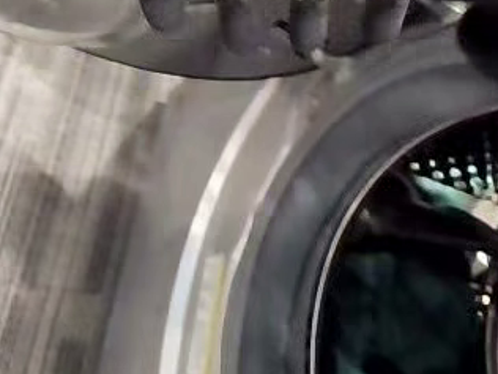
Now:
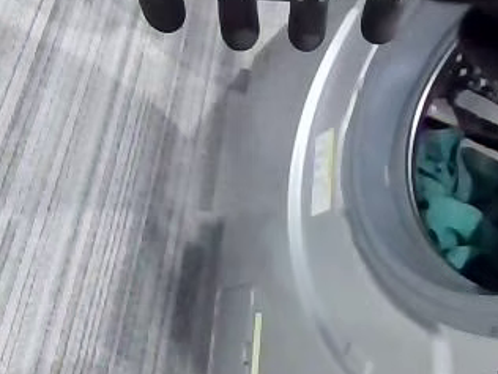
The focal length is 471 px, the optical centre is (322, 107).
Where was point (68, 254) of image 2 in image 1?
out of view
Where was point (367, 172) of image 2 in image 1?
[262, 333]
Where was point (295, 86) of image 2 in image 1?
[199, 164]
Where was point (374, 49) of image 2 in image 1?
[286, 158]
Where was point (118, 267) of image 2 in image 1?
out of view
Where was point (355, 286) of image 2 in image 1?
out of view
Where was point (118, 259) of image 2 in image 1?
out of view
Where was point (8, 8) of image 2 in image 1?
out of view
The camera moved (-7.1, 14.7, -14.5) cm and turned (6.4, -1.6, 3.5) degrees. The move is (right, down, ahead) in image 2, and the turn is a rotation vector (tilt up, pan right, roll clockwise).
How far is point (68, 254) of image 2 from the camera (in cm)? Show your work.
Match in image 1: out of view, so can't triangulate
Depth by eye ~ 57.0 cm
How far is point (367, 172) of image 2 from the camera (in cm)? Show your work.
Match in image 1: (262, 333)
Lens distortion: small
Without the rotation = (262, 333) rotated by (-6.4, 1.6, -3.5) degrees = (288, 404)
Parallax in y = 404 - 172 = 232 px
Pixels from centre = 404 - 107 = 297 px
Depth = (focal length * move down - pixels from centre * move ahead) / parallax = (471 * 14.7 - 297 * (-14.5)) / 232 = (6923.7 - (-4306.5)) / 232 = 11230.2 / 232 = 48.4 cm
